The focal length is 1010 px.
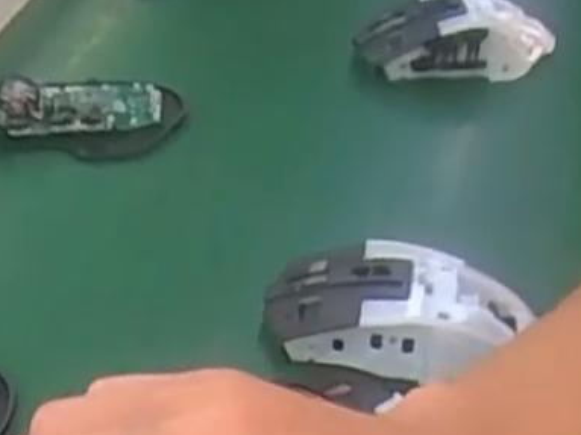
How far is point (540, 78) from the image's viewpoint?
628 mm

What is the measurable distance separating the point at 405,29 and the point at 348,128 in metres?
0.07

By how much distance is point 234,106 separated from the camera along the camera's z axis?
0.61 meters

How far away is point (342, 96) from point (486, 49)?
87mm

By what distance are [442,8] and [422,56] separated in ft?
0.11

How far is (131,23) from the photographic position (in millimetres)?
675

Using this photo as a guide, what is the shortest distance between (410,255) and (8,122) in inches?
9.87

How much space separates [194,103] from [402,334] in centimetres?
23.1

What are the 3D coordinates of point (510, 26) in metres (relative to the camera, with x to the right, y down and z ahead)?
(0.128, -0.114, 0.624)

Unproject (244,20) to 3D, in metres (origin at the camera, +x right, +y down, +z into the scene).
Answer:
(-0.031, -0.131, 0.671)

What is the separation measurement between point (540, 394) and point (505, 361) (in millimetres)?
19

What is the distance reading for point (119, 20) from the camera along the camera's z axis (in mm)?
675

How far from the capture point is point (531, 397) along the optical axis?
29.5 cm

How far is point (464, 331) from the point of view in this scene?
1.408 feet

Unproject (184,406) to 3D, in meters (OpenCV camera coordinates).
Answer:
(-0.025, 0.045, 0.241)

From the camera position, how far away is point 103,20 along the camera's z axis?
67.2 centimetres

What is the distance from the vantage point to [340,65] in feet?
2.08

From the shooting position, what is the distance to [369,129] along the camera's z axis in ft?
2.04
